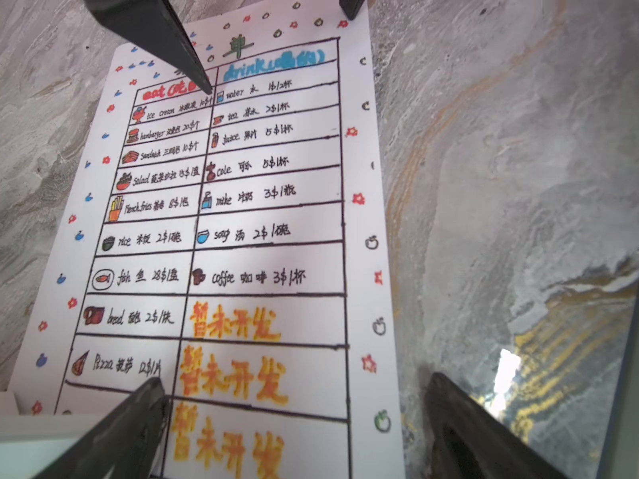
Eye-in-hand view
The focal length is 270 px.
In this image, the depth of the spot at pixel (262, 378) is roughly 11 cm.
In the real scene, the spot at pixel (262, 378) and the spot at pixel (231, 162) are separated by 11 cm, point to point.
Of the spot at pixel (257, 256) and the spot at pixel (471, 318), the more remote from the camera is the spot at pixel (257, 256).
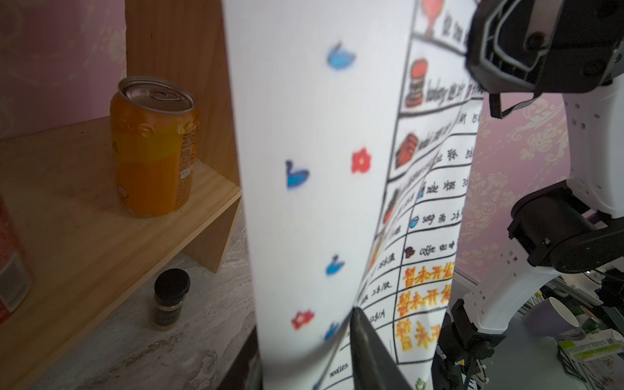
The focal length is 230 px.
In this image, the depth of the spot at pixel (119, 41) is roughly 33 cm.
In the real scene, the spot at pixel (148, 123) and the spot at pixel (47, 250) are separated by 13 cm, point to point.
Of the spot at pixel (98, 365) and the spot at pixel (535, 85), the more remote from the camera is the spot at pixel (98, 365).
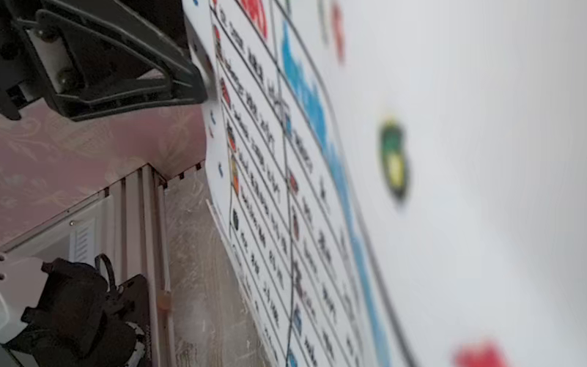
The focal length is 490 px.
In this image, the depth of the spot at pixel (240, 236) is roughly 21 cm.
In the real scene, the spot at pixel (9, 154) and the spot at pixel (108, 228) are separated by 17 cm, point to point.
Of the spot at pixel (113, 303) and the spot at pixel (128, 193), the more remote from the camera is the spot at pixel (128, 193).
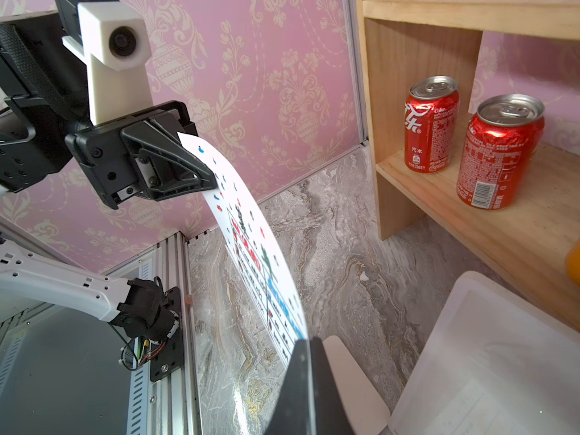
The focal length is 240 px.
In this image, the depth of the spot at pixel (421, 107) is roughly 30 cm.
In the real scene, the spot at pixel (105, 345) and the spot at pixel (21, 313) are separated by 43 cm, point to point.
Of the spot at pixel (273, 368) and the spot at pixel (21, 313), the more remote from the camera is the spot at pixel (21, 313).
